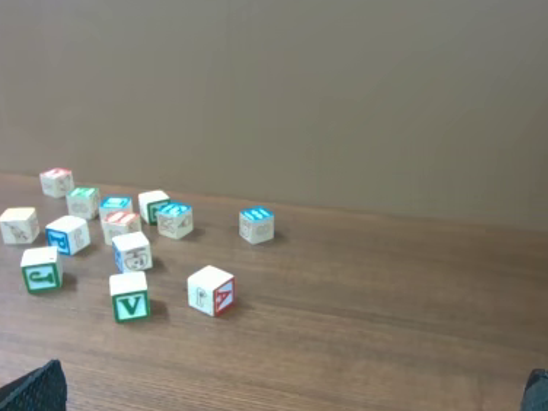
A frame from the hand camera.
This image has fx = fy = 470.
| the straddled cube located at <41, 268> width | 0.03 meters |
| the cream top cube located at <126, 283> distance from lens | 0.40 meters |
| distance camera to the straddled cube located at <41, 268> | 0.43 meters |
